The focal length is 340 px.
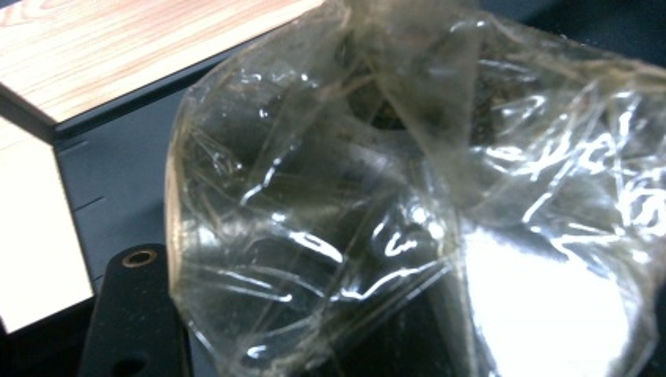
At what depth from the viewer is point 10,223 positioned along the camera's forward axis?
0.607 feet

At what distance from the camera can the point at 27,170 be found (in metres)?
0.198

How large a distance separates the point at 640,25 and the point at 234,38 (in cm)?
24.7

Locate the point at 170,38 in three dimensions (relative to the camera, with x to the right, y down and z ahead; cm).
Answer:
(-11.2, -10.3, 23.2)

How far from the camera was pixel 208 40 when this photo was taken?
9.03 inches

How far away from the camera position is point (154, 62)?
22.5cm

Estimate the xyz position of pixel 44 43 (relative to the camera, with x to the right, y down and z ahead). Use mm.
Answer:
(-202, -102, 237)

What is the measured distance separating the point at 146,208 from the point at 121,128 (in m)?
0.054

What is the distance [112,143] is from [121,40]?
3.71 inches

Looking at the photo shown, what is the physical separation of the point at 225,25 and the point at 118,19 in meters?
0.081

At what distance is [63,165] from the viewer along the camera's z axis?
0.183 metres

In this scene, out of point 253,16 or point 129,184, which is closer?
point 129,184

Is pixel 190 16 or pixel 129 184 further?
pixel 190 16

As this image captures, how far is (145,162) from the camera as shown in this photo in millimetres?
182

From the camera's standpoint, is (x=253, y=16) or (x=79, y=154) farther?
(x=253, y=16)

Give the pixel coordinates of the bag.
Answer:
[409, 206]

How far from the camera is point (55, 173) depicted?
196 mm

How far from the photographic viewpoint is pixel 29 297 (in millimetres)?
169
